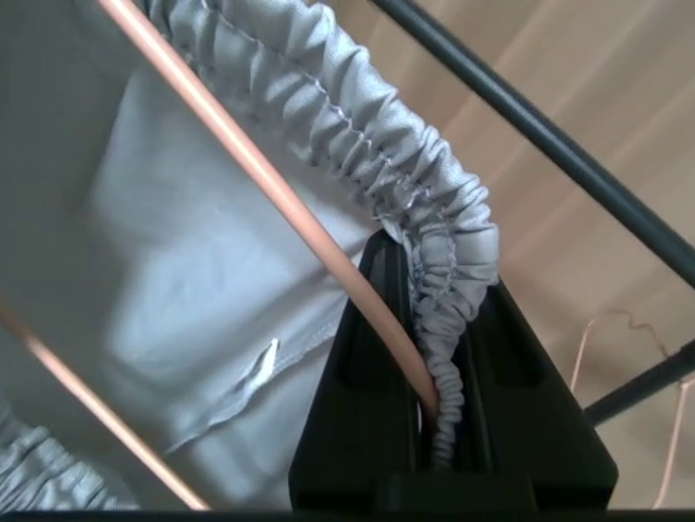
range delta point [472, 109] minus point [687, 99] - 10.3cm
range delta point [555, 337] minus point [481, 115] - 10.7cm
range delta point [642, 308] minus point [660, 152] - 11.1cm
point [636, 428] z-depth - 68.0cm
